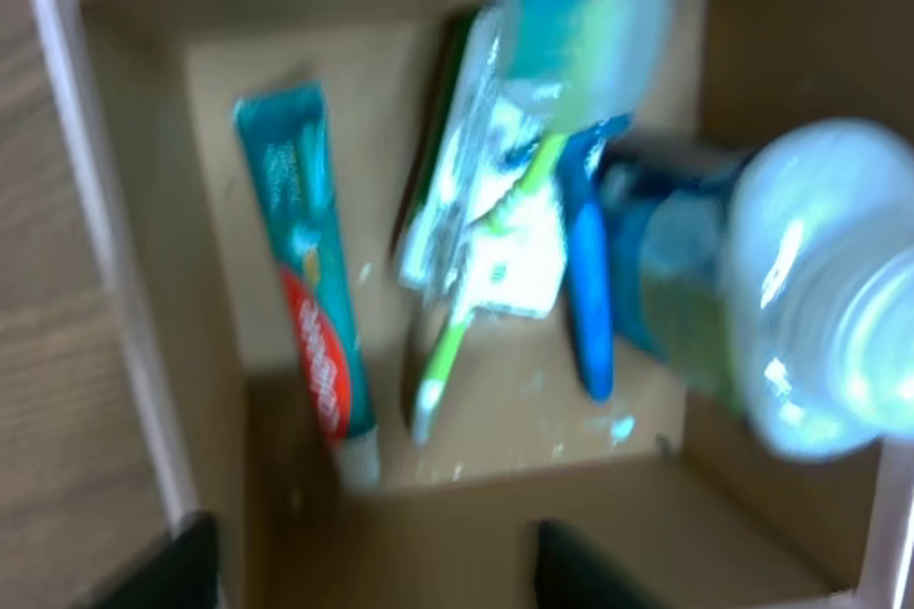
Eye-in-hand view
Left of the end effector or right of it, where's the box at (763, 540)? right
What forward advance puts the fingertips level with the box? 80 millimetres
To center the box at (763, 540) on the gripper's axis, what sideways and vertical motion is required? right 133 millimetres, then down 83 millimetres
